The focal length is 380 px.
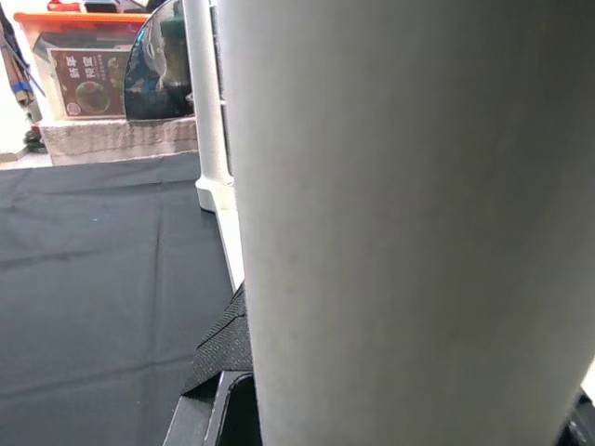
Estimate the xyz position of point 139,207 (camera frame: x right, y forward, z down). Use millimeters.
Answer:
(-206, 504, -16)

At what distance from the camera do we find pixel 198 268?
0.381 metres

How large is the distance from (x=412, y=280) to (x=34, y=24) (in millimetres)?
1195

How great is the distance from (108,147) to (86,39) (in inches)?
10.67

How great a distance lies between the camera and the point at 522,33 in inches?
1.35

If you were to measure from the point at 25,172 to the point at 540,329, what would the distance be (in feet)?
2.451

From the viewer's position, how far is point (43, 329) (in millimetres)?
302

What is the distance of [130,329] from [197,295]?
0.202 feet

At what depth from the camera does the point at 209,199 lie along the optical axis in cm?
49.2

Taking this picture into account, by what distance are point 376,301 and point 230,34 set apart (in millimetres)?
37

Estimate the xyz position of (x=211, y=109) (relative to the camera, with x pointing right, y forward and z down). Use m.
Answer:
(-0.101, 0.465, -0.136)

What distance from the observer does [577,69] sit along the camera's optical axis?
0.036 m

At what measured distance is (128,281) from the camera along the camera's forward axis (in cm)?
35.9

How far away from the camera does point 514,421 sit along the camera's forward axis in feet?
0.181

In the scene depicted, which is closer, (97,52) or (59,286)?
(59,286)

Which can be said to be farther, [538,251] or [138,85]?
[138,85]

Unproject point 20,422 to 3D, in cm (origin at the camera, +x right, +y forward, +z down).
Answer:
(-16.7, 23.3, 12.5)

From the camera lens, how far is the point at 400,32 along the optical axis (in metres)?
0.036

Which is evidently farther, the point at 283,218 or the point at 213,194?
the point at 213,194

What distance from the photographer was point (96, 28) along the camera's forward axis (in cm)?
94.7

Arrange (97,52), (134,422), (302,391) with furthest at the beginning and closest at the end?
(97,52)
(134,422)
(302,391)

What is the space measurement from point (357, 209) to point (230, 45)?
0.024 meters

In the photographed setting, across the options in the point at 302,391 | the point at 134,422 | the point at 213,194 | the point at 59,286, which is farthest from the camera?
the point at 213,194
